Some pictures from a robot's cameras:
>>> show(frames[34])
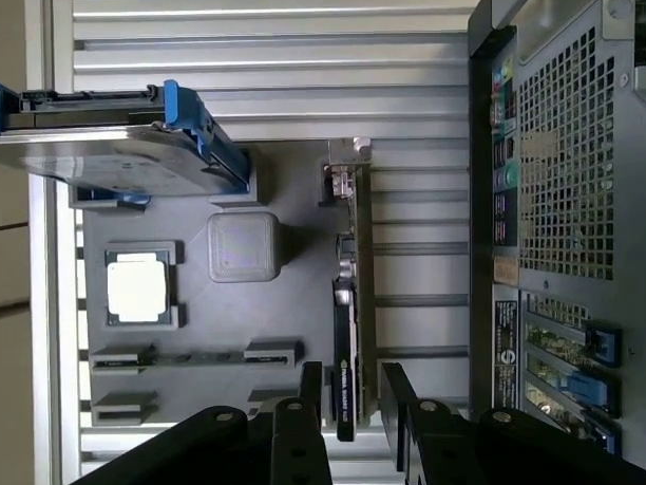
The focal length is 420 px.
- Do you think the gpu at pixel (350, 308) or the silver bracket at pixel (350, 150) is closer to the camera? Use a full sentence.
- Measured from the camera, the closer of the gpu at pixel (350, 308) and the silver bracket at pixel (350, 150) is the silver bracket.
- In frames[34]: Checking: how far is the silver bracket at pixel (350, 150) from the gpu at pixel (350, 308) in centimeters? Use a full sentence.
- From the silver bracket at pixel (350, 150) to the gpu at pixel (350, 308) it is 9.0 cm.
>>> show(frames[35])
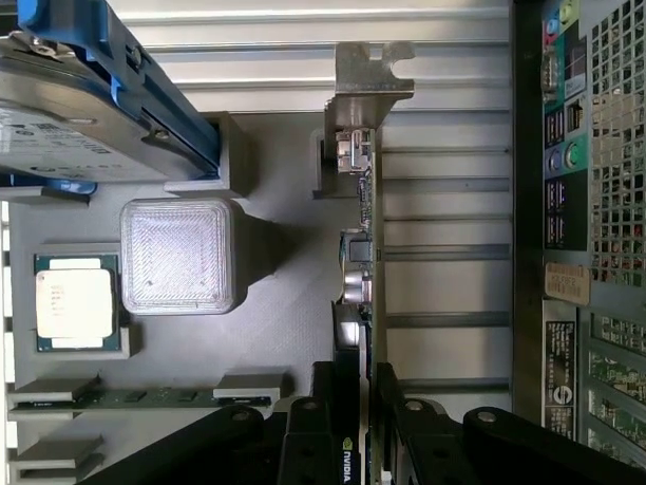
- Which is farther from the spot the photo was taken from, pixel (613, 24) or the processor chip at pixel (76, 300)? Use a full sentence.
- Of pixel (613, 24) and the processor chip at pixel (76, 300), the one sitting further away is the processor chip at pixel (76, 300).
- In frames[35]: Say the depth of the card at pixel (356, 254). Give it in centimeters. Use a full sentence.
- The range from the camera to the card at pixel (356, 254) is 15.3 cm.
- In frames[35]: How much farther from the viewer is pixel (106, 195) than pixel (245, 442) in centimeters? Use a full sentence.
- Along the optical axis, pixel (106, 195) lies beyond pixel (245, 442) by 13.7 cm.
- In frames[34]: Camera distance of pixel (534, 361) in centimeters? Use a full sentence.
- The estimated depth of pixel (534, 361) from the camera is 26.9 cm.
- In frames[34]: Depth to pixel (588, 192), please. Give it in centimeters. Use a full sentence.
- Pixel (588, 192) is at a depth of 18.4 cm.
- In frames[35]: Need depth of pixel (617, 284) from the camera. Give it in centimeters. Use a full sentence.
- From where the picture was taken, pixel (617, 284) is about 16.4 cm away.
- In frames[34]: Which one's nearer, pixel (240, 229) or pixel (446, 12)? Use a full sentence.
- Looking at pixel (240, 229) and pixel (446, 12), what sits nearer the lens is pixel (240, 229).
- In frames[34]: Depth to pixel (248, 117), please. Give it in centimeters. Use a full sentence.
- The z-distance from the camera to pixel (248, 117) is 31.5 cm.
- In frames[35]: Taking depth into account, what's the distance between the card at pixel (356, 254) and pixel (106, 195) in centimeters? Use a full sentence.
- Between the card at pixel (356, 254) and pixel (106, 195), the distance is 16.2 cm.
